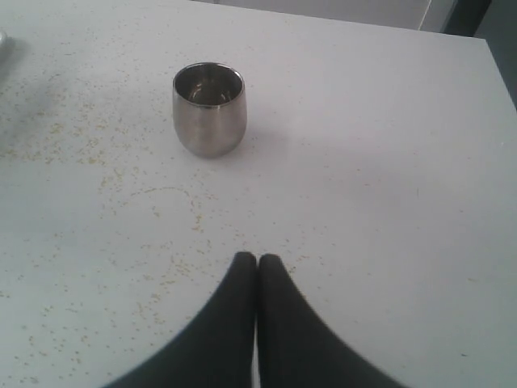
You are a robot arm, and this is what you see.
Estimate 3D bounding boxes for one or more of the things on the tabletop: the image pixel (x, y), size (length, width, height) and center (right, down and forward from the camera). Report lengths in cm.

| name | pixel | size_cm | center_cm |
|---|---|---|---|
| stainless steel cup | [210, 114] | [6.8, 6.7, 7.6] | [-4.8, -7.9, 39.7] |

